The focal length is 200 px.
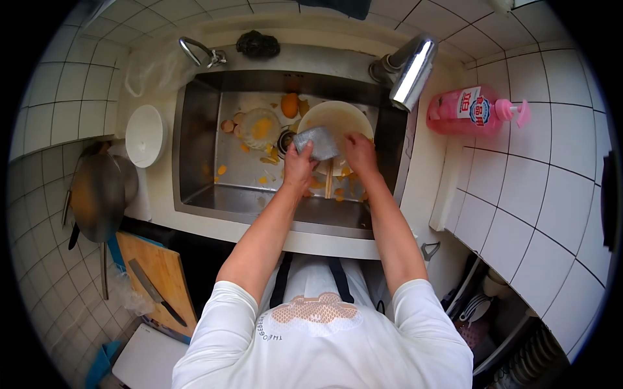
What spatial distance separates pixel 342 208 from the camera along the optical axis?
2.177 ft

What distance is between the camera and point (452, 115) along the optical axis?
0.918ft

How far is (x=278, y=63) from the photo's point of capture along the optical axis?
1.170 ft

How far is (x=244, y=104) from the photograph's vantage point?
1.819 ft

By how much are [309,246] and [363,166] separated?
0.762 ft

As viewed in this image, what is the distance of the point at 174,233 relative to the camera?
46.0 cm

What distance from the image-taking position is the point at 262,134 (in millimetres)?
569

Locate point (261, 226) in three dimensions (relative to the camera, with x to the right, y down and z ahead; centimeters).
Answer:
(-8.9, 4.5, 34.1)

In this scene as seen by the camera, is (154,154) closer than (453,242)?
Yes

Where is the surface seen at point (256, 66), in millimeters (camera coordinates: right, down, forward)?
(-125, -303, 359)

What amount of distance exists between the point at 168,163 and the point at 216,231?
0.235 meters

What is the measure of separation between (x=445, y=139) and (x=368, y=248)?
33.5cm

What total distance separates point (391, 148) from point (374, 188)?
23.8 centimetres

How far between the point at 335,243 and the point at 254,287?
24.4cm

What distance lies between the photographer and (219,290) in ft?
0.859

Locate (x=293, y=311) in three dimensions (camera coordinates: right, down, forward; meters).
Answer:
(-0.028, 0.167, 0.269)

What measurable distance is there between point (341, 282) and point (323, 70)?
0.470 m

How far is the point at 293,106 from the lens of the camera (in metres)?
0.538

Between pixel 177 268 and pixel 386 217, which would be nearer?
pixel 386 217

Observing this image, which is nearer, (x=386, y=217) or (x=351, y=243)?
(x=386, y=217)

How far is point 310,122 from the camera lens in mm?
500
